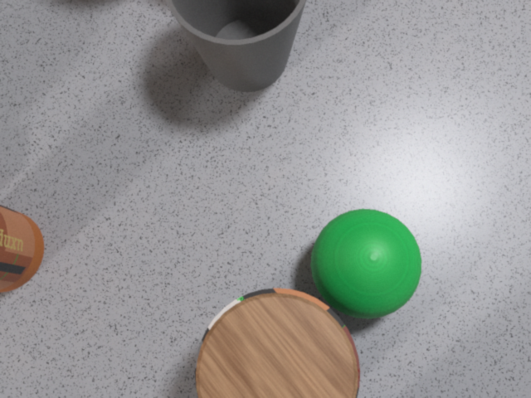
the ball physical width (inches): 2.5
